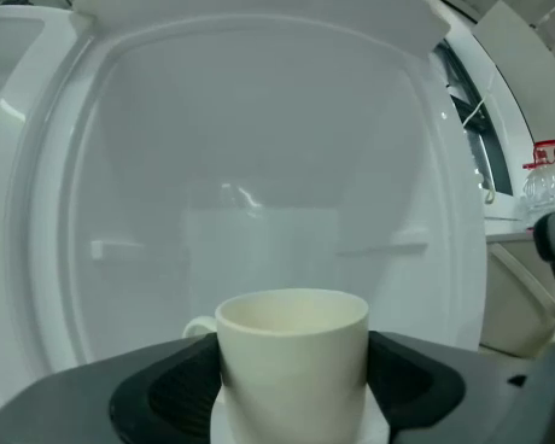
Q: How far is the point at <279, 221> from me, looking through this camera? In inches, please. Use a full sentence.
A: The point at <279, 221> sits 9.4 inches from the camera.
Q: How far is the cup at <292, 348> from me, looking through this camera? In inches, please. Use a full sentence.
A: The cup at <292, 348> sits 2.1 inches from the camera.
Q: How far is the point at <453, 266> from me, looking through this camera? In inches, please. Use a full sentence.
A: The point at <453, 266> sits 3.6 inches from the camera.
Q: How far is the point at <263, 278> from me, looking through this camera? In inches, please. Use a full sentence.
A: The point at <263, 278> sits 9.0 inches from the camera.
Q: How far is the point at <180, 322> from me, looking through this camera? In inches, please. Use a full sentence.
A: The point at <180, 322> sits 8.2 inches from the camera.
